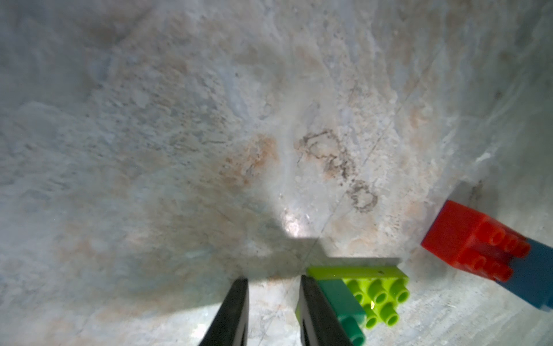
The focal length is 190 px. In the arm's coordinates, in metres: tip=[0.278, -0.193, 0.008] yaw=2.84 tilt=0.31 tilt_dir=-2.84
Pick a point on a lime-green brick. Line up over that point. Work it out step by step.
Lime-green brick: pixel (377, 285)
Spot straight below the gripper: (271, 279)
Offset right in the picture ≈ 0.058 m
Offset up in the picture ≈ -0.008 m
Picture right, in the arm's axes = (cos(yaw), sin(yaw)) = (cos(2.84), sin(2.84)) = (-0.955, 0.297)
Picture up, in the arm's axes = (-sin(yaw), cos(yaw)) = (-0.297, -0.955)
Move = offset right × picture right + offset up × picture up = 0.058 × (-0.955, 0.297) + (-0.008) × (-0.297, -0.955) = (-0.053, 0.025) m
New position = tip + move = (0.278, -0.193) + (-0.053, 0.025) = (0.225, -0.168) m
Distance to move = √((-0.053)² + 0.025²) = 0.059 m
Lined up before the move (within 0.02 m)? 0.059 ≥ 0.02, so no
